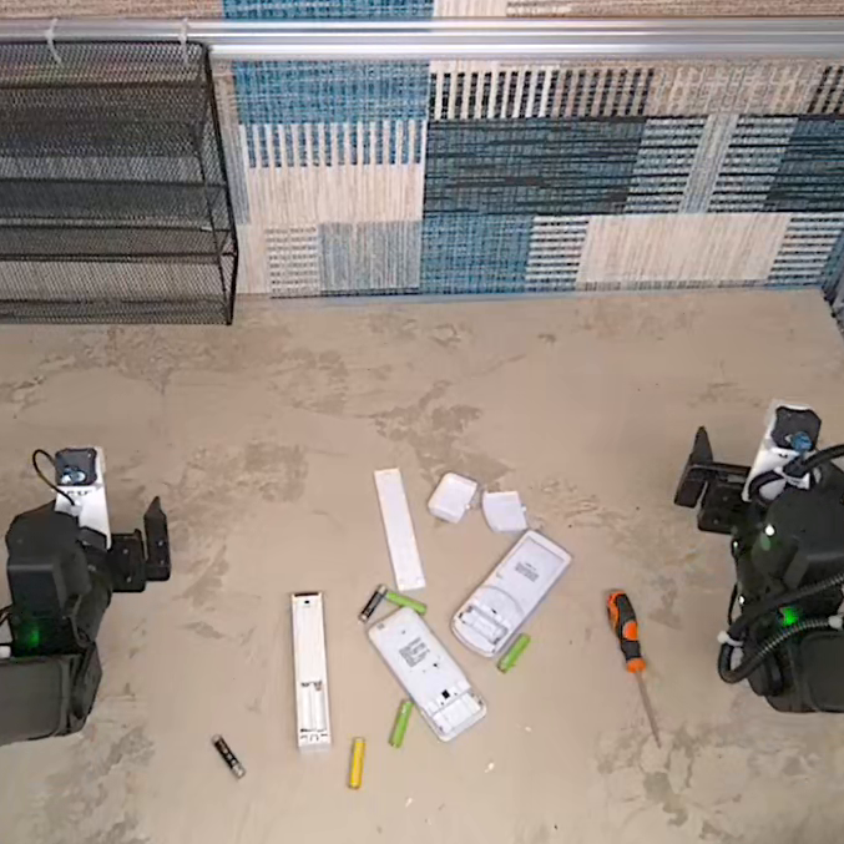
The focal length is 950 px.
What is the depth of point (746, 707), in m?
0.90
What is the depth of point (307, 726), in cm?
86.6
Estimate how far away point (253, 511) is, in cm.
103.9
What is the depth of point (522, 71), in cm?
104.4
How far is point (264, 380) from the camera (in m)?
1.16
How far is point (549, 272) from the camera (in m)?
1.27
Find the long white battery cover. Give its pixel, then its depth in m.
(393, 493), 1.052 m
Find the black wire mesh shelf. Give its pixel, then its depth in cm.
(28, 180), 112.2 cm
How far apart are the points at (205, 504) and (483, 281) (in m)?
0.49
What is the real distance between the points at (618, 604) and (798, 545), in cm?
25.9
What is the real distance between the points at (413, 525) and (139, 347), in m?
0.43
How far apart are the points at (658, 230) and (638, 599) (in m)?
0.49
